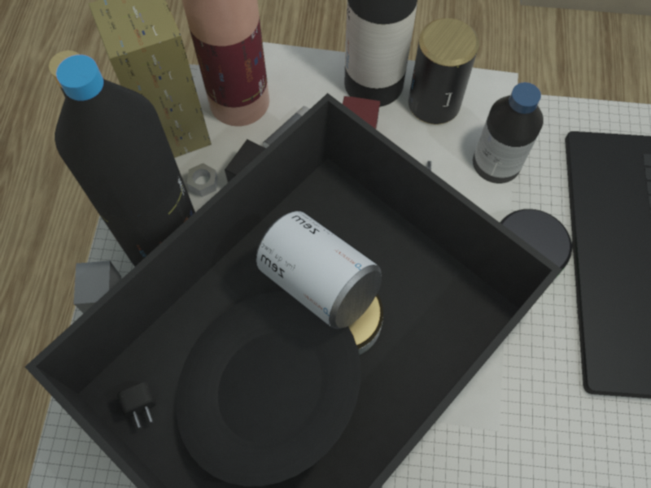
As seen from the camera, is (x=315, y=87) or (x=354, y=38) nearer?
(x=354, y=38)

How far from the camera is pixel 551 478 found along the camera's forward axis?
69.7 cm

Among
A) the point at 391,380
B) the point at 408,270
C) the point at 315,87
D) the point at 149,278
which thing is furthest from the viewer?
the point at 315,87

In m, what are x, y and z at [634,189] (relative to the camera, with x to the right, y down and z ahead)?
(0.360, -0.063, 0.816)

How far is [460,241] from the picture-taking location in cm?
75.1

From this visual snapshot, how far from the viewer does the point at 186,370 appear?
737 mm

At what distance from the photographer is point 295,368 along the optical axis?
27.73 inches

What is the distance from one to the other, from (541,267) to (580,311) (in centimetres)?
12.4

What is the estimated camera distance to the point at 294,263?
2.193 ft

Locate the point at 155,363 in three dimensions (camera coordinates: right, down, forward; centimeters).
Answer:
(-18.0, 12.7, 74.2)

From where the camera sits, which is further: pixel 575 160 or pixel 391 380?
pixel 575 160

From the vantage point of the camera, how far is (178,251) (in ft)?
2.279

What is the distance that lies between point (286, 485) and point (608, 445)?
0.329 metres

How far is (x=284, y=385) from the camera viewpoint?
69.9cm

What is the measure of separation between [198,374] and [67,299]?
3.557 feet

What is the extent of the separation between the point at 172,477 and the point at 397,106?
506mm

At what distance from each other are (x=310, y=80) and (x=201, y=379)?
40.2cm

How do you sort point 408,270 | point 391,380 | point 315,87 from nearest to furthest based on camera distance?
point 391,380 < point 408,270 < point 315,87

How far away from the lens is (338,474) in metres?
0.696

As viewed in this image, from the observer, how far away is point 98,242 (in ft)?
2.634

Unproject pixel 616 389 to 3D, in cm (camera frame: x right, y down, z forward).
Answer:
(30.0, 15.0, 72.1)

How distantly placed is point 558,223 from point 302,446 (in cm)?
37.0
